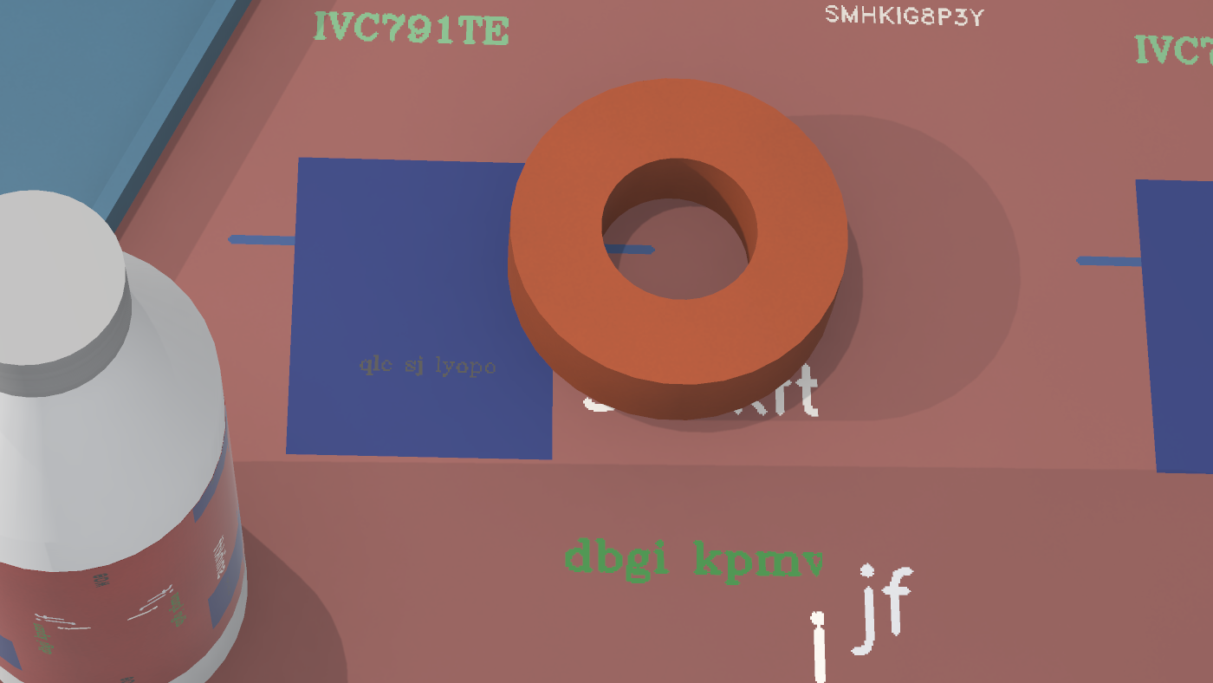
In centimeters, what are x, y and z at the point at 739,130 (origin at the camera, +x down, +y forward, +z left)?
(-4.4, 66.4, -2.8)

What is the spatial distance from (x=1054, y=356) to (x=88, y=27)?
0.216 meters

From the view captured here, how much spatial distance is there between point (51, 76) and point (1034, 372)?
21.5 centimetres

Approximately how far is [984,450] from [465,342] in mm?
109

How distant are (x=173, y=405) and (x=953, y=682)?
187mm

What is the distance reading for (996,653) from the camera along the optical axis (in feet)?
2.105

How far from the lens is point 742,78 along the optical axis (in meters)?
0.690

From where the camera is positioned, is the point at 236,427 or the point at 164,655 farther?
the point at 236,427

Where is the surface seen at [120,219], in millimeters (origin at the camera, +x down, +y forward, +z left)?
(-25, 667, 101)

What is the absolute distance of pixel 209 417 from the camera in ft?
1.766

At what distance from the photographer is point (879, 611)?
2.112 feet

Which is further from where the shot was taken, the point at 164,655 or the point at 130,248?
the point at 130,248

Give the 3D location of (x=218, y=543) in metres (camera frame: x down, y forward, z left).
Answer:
(0.036, 0.579, 0.070)

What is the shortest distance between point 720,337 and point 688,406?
16 millimetres

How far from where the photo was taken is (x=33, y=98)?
67.5cm

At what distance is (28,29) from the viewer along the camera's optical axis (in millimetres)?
681

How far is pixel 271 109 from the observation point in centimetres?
68.0

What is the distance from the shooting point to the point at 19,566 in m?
0.543

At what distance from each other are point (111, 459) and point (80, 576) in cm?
3.3

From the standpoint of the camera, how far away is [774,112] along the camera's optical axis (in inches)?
26.21
